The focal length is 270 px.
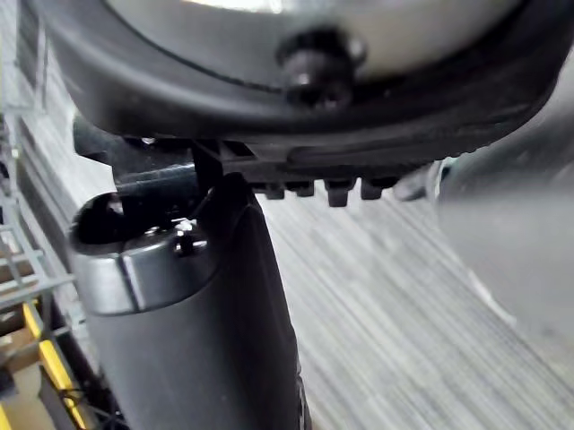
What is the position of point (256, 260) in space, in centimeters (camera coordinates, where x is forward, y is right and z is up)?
(7.5, -1.0, -1.1)

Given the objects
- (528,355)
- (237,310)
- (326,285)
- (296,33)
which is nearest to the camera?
(296,33)

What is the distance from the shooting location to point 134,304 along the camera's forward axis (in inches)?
2.11

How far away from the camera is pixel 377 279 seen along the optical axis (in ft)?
2.580

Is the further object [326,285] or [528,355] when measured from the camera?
[326,285]

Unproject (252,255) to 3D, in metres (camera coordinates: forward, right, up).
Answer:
(0.073, -0.011, -0.010)

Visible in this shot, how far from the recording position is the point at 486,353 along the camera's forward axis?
2.280 feet

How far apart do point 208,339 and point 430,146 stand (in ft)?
0.227

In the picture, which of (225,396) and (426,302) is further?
(426,302)

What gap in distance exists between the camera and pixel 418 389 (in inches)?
33.19

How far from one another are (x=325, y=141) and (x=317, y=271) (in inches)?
33.86

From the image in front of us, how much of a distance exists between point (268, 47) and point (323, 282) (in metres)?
0.891

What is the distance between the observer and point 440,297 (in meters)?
0.708

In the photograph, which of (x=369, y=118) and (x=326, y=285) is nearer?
(x=369, y=118)

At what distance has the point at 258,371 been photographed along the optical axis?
7.2 cm

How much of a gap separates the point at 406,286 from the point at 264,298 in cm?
75.6

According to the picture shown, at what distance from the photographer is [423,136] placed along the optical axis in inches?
2.37

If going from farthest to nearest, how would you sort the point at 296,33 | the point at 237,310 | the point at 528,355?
the point at 528,355, the point at 237,310, the point at 296,33

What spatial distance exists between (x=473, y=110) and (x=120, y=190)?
7.9cm

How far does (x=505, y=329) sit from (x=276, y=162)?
0.819 meters

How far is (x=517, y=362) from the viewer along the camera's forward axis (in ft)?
2.174

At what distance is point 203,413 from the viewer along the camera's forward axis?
6.3 centimetres

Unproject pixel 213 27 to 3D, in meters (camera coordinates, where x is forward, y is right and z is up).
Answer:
(0.043, -0.013, 0.031)
